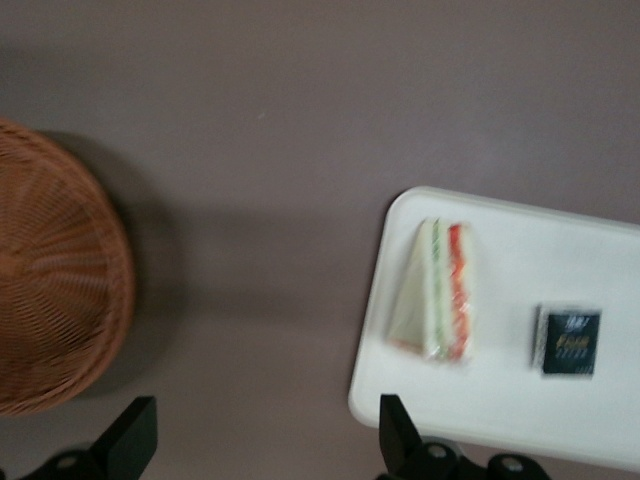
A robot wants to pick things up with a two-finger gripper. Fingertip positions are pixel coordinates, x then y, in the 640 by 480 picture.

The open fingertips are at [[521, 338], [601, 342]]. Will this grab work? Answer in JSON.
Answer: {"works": true}

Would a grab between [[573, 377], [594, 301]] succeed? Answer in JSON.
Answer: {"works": true}

